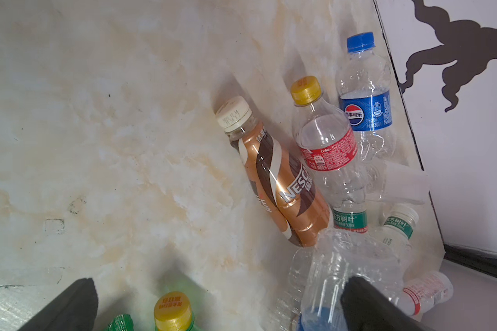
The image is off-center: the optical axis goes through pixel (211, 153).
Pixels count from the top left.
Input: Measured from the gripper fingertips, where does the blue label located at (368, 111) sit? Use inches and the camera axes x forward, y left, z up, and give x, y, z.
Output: (9.4, -7.6, 3.6)
